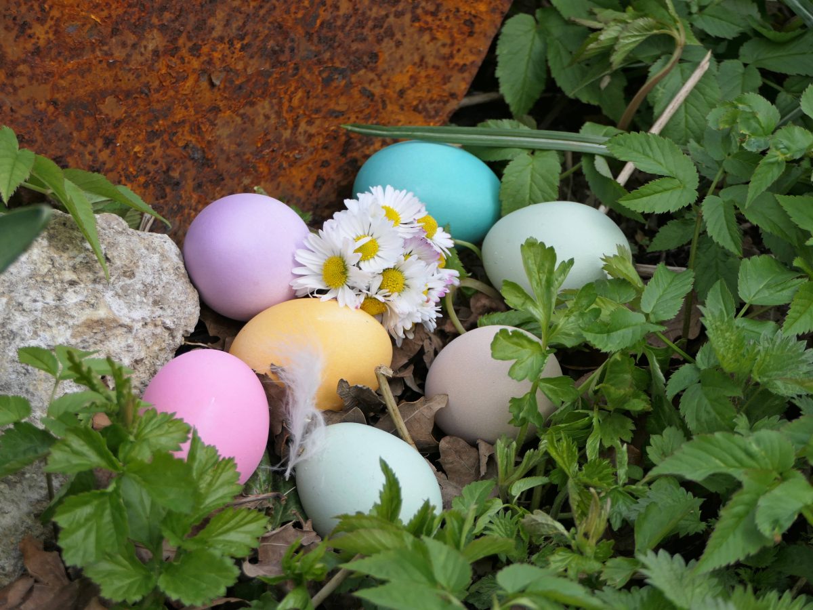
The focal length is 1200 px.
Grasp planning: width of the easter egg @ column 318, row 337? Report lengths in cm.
approx. 4 cm
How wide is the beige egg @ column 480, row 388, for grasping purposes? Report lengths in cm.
approx. 4 cm
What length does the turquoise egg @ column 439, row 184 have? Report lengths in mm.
approx. 57 mm
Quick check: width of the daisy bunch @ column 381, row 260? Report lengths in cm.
approx. 6 cm
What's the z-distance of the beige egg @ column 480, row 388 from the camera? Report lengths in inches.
approx. 17 in
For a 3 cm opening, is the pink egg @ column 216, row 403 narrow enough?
no
